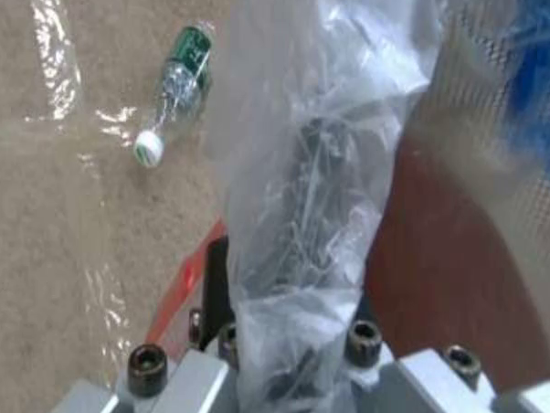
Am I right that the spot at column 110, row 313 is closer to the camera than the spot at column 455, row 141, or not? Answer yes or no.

no

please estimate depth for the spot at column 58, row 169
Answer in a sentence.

I'd say 47.6 centimeters.

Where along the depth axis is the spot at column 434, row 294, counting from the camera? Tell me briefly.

Approximately 21.9 centimeters.

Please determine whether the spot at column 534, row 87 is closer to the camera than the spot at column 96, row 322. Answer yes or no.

yes

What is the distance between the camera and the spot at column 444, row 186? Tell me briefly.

About 21.6 centimeters from the camera.

